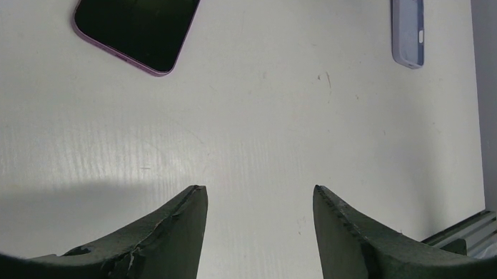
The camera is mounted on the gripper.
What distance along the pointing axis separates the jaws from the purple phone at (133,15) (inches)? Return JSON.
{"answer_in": 5.3}
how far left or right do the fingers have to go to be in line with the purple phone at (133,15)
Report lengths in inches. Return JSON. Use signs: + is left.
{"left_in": 3.6}
